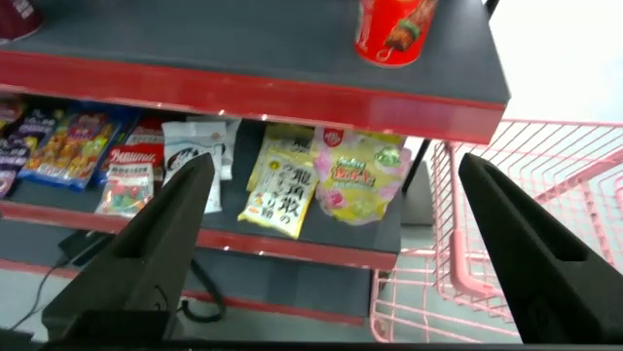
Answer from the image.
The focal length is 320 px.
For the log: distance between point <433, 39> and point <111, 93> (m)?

0.34 meters

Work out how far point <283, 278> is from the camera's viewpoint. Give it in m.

1.00 meters

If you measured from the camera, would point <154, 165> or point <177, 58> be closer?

point <177, 58>

